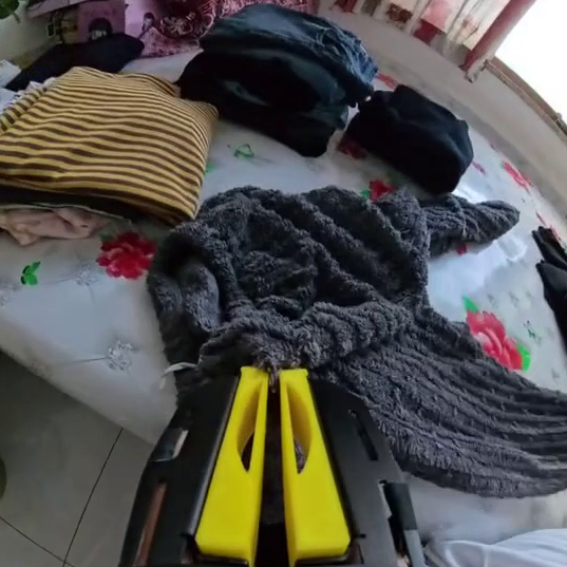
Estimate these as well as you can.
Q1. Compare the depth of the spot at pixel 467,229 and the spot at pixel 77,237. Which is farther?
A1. spot at pixel 467,229

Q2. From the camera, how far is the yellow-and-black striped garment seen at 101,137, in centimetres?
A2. 40

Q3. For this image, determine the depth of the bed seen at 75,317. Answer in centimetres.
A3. 36

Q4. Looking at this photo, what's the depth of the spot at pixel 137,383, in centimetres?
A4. 35

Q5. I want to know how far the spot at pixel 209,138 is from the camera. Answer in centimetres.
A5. 61

